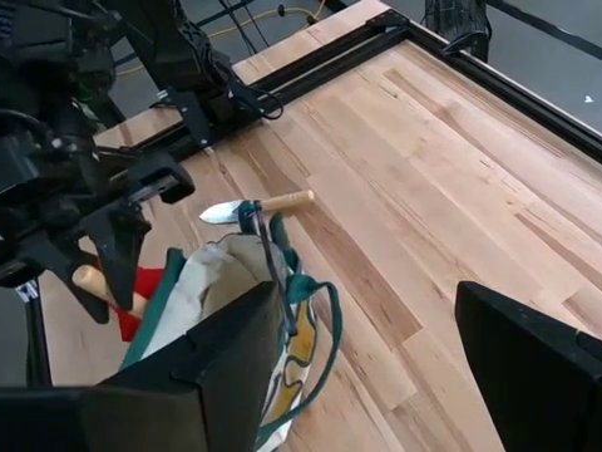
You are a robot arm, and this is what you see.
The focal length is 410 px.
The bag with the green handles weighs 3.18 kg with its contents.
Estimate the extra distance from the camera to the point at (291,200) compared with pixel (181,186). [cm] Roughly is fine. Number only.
20
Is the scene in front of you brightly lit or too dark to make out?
Brightly lit
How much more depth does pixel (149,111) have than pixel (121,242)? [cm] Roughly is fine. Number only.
48
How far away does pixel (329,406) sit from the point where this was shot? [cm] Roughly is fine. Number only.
42
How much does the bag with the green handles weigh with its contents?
The bag weighs 3.18 kg with its contents.
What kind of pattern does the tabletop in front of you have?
Wood-grain planks
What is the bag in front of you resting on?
A wooden tabletop
